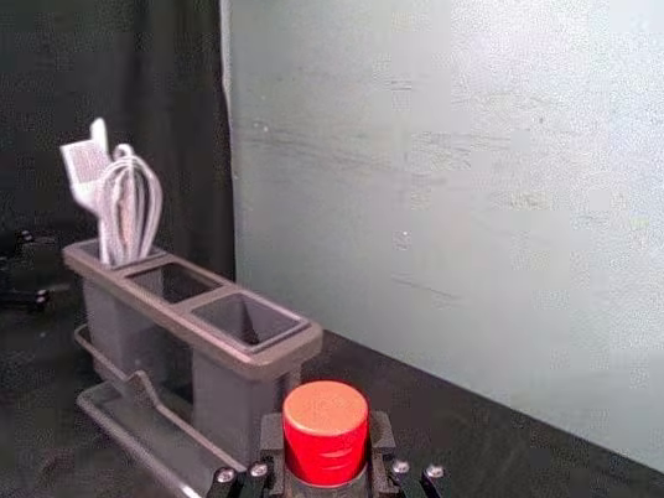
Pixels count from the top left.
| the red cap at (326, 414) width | 2.3 cm |
